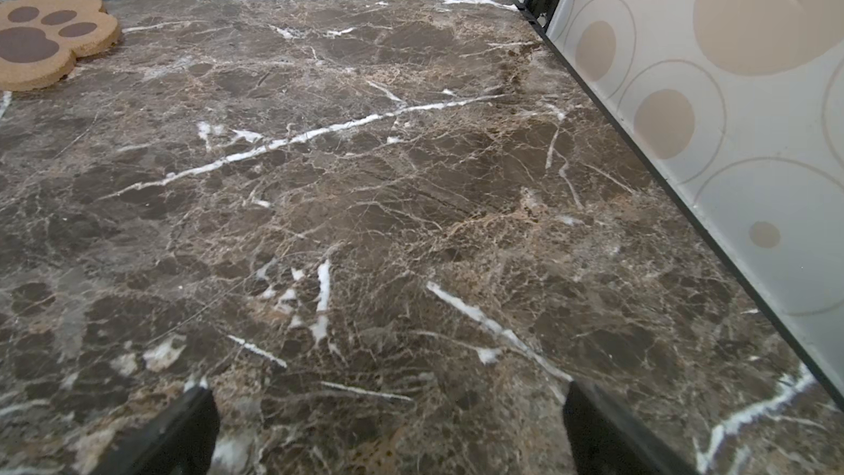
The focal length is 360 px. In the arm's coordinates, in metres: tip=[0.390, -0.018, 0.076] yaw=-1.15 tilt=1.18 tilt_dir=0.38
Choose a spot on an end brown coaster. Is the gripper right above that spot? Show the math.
End brown coaster: pixel (12, 46)
Where the gripper would land: (374, 448)
Error right in the image ~ -0.267 m
Error up in the image ~ 0.229 m
Image right, in the arm's axes = (cos(yaw), sin(yaw)) = (cos(-1.15), sin(-1.15)) = (0.408, -0.913)
Image up, in the arm's axes = (-sin(yaw), cos(yaw)) = (0.913, 0.408)
Move = error right * image right + error up * image up = -0.267 * (0.408, -0.913) + 0.229 * (0.913, 0.408) = (0.100, 0.337) m
New position = tip + move = (0.390, -0.018) + (0.100, 0.337) = (0.490, 0.319) m
Length of the move = sqrt(0.100**2 + 0.337**2) = 0.352 m
Lined up (within 0.02 m)? 0.352 >= 0.02, so no
